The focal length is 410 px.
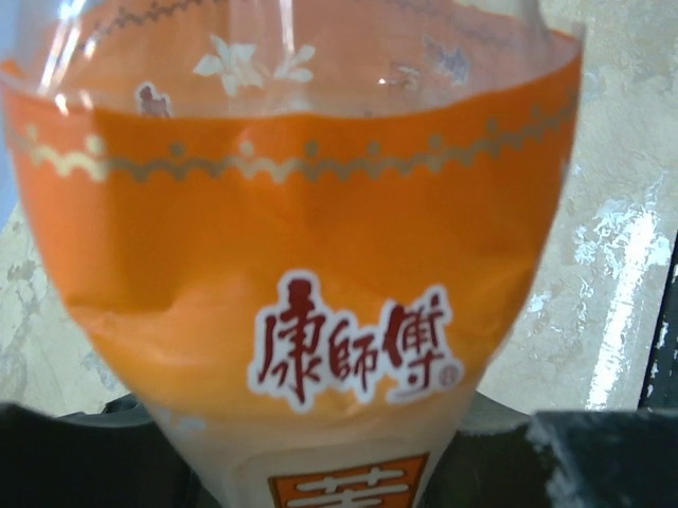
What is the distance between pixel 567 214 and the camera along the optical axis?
30.7 cm

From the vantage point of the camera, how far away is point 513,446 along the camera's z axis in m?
0.035

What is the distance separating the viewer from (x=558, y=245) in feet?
0.992

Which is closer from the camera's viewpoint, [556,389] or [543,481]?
[543,481]

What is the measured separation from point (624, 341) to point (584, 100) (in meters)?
0.189

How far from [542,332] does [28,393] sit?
509 millimetres

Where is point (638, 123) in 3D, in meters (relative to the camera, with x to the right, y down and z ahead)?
(0.220, -0.101, 0.308)

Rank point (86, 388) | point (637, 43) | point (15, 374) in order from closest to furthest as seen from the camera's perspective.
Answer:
point (637, 43)
point (86, 388)
point (15, 374)

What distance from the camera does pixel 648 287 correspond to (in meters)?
0.276

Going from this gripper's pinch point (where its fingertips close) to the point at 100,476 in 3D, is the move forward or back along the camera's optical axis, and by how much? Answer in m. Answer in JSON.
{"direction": "back", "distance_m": 0.105}

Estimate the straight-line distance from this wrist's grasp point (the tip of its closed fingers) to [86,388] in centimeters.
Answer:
38.2

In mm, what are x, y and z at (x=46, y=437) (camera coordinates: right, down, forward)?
(-26, 15, 35)

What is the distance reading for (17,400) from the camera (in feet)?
1.438

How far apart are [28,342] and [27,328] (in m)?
0.017

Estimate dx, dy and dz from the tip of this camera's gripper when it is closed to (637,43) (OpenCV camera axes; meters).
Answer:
(0.240, -0.194, 0.177)

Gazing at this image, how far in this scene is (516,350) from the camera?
292mm

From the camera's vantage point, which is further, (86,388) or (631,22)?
(86,388)

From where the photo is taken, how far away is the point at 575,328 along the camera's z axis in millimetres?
284

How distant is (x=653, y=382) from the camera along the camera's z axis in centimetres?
26.0

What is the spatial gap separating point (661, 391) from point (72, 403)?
504mm

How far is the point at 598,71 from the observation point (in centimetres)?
32.9

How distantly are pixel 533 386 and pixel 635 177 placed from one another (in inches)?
6.68

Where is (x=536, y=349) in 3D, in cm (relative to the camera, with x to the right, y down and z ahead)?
(13.4, 6.5, 28.8)

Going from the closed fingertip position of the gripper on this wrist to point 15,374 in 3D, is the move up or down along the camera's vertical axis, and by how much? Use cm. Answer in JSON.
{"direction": "down", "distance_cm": 10.5}

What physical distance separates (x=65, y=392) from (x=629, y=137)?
563 millimetres

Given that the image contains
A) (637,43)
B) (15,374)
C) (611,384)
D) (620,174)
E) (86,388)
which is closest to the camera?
(611,384)

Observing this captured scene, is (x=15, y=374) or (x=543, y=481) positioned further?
(x=15, y=374)
